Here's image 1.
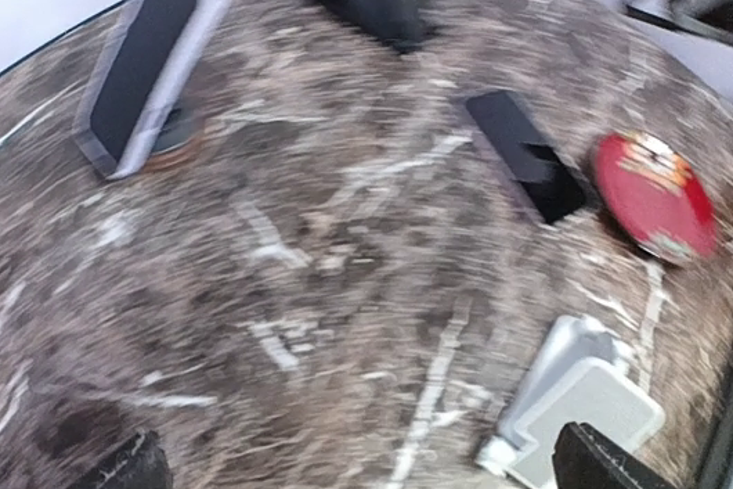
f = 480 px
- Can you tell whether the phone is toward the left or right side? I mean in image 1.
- Left.
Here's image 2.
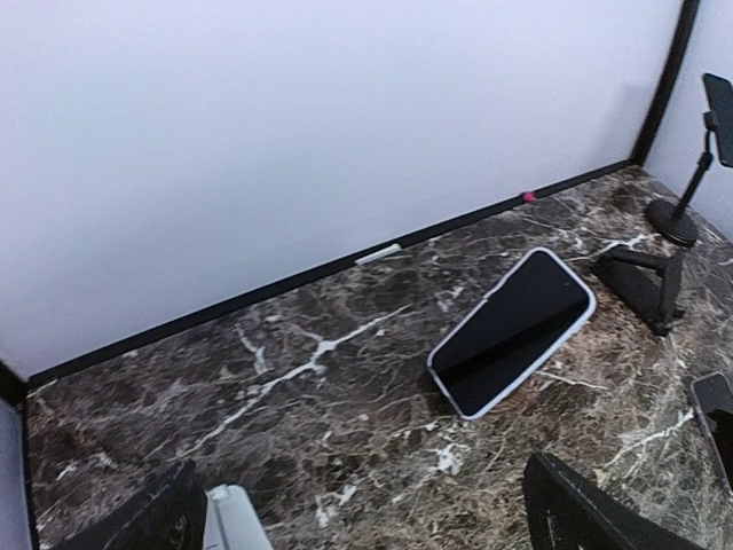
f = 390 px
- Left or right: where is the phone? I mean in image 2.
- Right.
